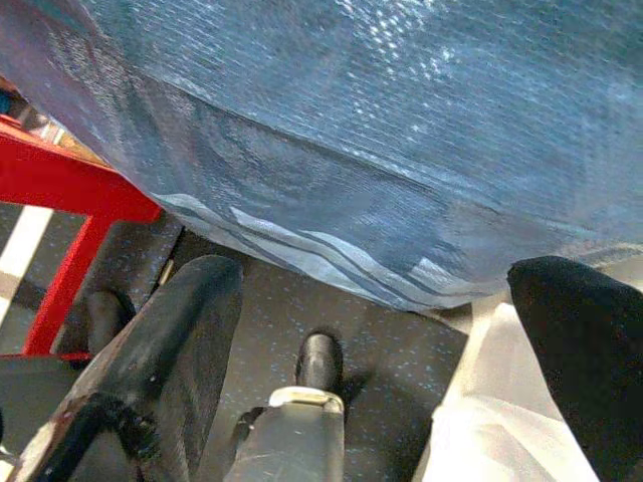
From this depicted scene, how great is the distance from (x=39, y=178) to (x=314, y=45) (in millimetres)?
440

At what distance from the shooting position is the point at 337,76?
0.421ft

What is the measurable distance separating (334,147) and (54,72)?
181 mm

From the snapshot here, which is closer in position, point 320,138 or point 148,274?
point 320,138

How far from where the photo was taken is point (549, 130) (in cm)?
12.1

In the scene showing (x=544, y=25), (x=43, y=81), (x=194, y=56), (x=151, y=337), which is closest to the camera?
(x=151, y=337)

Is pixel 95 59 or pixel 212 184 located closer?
pixel 95 59

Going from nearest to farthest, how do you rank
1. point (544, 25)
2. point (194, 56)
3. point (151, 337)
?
point (151, 337)
point (544, 25)
point (194, 56)

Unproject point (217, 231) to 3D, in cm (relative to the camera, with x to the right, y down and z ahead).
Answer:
(-9.6, -0.4, 37.3)

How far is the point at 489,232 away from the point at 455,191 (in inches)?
1.32

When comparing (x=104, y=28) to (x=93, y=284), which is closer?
(x=104, y=28)

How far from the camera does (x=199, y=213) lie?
0.34 meters

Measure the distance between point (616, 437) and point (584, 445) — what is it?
1.1cm

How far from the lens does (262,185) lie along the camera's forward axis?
0.724 ft

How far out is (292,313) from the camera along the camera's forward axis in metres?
0.64

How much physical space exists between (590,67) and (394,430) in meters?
0.63

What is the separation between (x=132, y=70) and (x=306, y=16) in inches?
4.22

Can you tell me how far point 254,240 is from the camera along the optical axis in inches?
13.73

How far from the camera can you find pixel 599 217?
0.15 metres

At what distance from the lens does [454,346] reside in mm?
623

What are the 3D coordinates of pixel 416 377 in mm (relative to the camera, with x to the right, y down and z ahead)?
(145, 217, 624)

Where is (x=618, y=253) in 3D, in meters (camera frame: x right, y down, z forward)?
(0.137, 0.008, 0.187)

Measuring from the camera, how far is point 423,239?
8.18 inches
